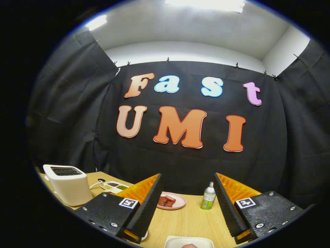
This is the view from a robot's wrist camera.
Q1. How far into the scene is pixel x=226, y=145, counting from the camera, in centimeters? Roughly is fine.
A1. 71 cm

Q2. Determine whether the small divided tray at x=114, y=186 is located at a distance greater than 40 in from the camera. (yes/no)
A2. no

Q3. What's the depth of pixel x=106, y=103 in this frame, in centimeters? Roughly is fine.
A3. 117 cm

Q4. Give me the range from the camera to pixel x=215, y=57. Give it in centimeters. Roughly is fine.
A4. 170 cm

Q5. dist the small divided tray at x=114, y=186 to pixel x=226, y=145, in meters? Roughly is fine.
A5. 0.83 m

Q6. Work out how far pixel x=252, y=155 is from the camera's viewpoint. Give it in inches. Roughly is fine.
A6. 25 in

